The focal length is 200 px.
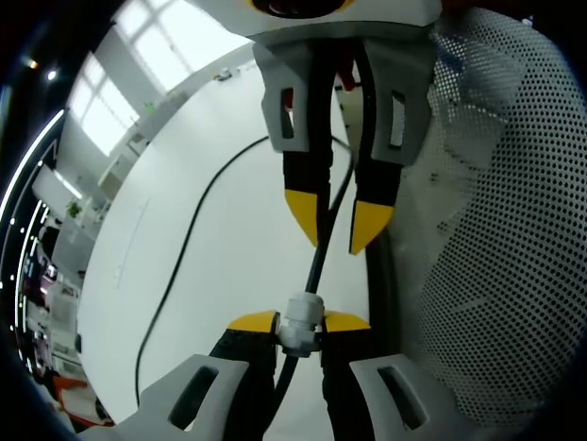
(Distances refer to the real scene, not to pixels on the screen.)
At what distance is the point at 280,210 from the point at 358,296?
0.154m

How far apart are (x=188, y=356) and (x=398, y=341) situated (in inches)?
10.59

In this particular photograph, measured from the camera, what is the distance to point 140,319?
268 mm

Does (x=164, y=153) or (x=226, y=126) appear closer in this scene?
(x=226, y=126)

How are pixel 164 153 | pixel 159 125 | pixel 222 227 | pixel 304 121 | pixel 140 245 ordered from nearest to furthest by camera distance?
pixel 304 121, pixel 222 227, pixel 140 245, pixel 164 153, pixel 159 125

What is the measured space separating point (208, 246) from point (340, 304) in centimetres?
21.4

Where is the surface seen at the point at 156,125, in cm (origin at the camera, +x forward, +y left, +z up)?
(113.6, 105.8, 73.2)

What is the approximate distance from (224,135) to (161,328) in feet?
1.576

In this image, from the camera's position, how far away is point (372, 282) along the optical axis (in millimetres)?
188

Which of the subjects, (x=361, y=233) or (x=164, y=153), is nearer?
(x=361, y=233)

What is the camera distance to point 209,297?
0.791ft

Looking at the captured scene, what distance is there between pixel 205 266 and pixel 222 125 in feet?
1.524

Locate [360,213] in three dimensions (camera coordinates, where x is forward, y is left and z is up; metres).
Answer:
(0.103, -0.036, 0.004)

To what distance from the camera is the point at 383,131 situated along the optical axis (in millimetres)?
73

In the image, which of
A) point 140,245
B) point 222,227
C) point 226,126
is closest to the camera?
point 222,227

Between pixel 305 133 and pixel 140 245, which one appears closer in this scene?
pixel 305 133

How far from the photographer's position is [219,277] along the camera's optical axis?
253mm

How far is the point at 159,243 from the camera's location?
0.352 metres

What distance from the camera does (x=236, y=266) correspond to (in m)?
0.252

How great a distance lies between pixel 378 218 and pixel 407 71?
74mm

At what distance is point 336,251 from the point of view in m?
0.215

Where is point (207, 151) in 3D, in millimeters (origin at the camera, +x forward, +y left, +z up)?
(475, 231, 184)

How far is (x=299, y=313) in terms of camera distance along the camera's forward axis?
0.086 m
